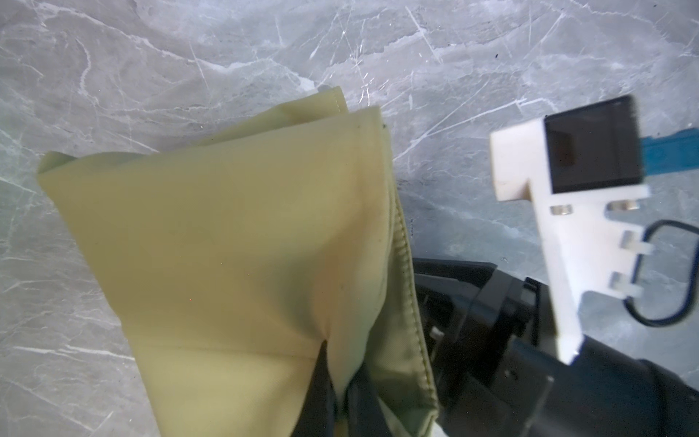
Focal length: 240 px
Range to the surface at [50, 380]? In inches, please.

7.6 inches

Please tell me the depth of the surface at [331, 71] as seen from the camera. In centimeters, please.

19.6 centimeters

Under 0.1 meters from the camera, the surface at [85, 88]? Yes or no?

no

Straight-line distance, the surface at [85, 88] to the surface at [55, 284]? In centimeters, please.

14.7 centimeters

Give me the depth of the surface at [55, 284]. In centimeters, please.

19.3 centimeters

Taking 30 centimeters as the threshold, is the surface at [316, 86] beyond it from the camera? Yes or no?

no

